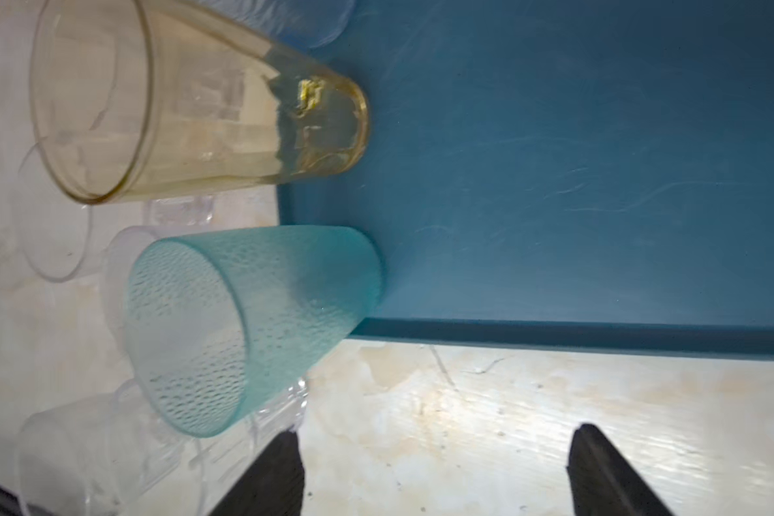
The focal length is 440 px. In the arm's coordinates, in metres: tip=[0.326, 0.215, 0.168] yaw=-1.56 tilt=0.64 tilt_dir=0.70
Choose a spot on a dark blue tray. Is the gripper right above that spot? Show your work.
Dark blue tray: pixel (711, 60)
Spot straight below the gripper: (561, 313)
Offset right in the picture ≈ 0.068 m
Offset up in the picture ≈ 0.115 m
Picture right, in the arm's axes = (cos(yaw), sin(yaw)) = (cos(-1.56), sin(-1.56)) = (0.011, -1.000)
Picture up, in the arm's axes = (-sin(yaw), cos(yaw)) = (1.000, 0.011)
Move = offset right * picture right + offset up * picture up = 0.068 * (0.011, -1.000) + 0.115 * (1.000, 0.011) = (0.116, -0.067) m
Target = tip + move = (0.326, 0.215) + (0.116, -0.067) = (0.442, 0.148) m
Distance to move = sqrt(0.116^2 + (-0.067)^2) = 0.134 m
Lined up (within 0.02 m)? 0.134 >= 0.02, so no
